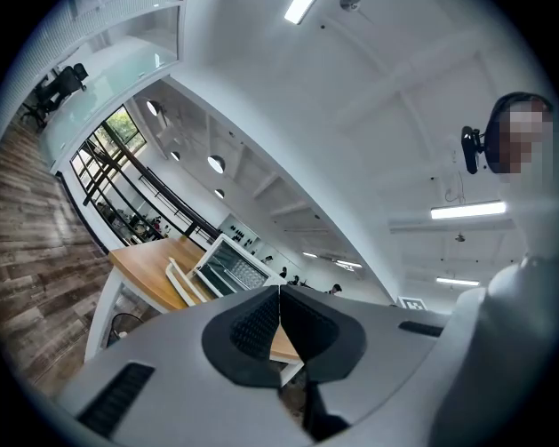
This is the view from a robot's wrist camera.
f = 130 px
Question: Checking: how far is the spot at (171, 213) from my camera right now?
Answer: 5163 millimetres or so.

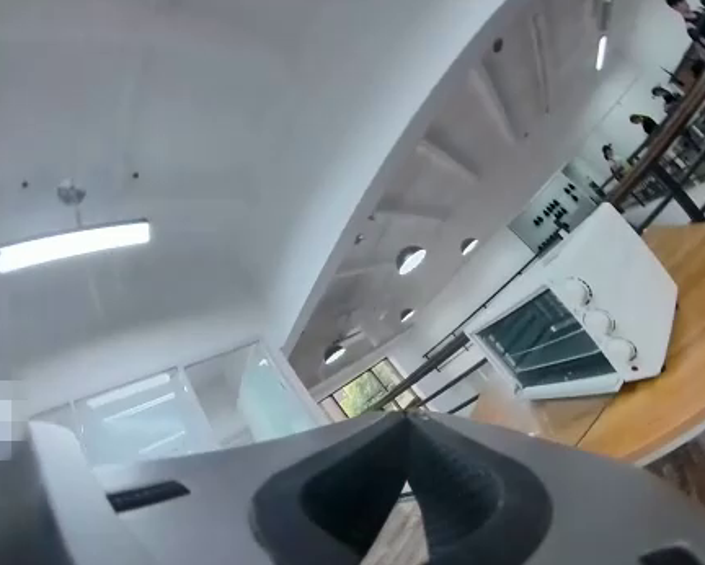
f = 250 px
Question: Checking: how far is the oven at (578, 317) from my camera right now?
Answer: 281 millimetres or so.

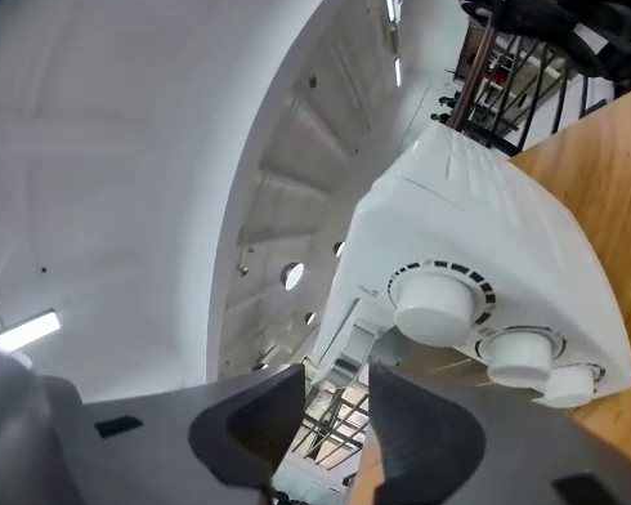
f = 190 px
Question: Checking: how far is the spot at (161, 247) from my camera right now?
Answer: 1896 millimetres or so.

